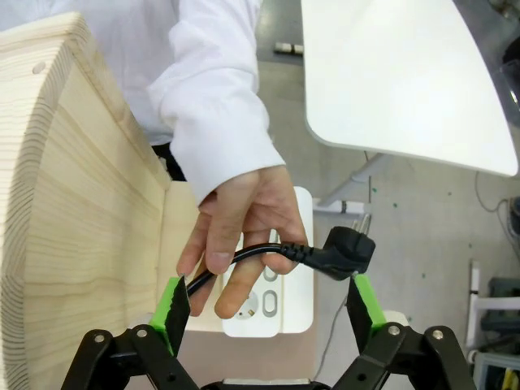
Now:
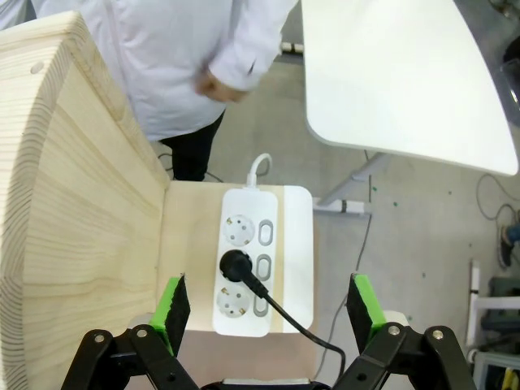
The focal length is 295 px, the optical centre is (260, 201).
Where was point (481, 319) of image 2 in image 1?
[481, 320]
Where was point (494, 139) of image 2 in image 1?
[493, 139]
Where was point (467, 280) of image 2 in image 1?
[467, 281]
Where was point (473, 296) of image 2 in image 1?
[473, 296]
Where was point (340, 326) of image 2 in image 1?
[340, 326]
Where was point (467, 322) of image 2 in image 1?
[467, 322]
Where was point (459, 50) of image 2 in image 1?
[458, 51]
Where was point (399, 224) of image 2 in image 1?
[399, 225]
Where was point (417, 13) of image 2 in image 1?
[416, 14]
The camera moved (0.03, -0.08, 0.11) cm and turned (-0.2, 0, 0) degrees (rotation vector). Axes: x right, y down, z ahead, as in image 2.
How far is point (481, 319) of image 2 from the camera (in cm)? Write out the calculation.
In image 1: (481, 320)
Lens distortion: too large to triangulate
Depth by eye: about 131.7 cm
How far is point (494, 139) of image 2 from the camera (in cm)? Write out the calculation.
In image 1: (493, 139)
Lens distortion: too large to triangulate
Depth by eye: about 56.5 cm
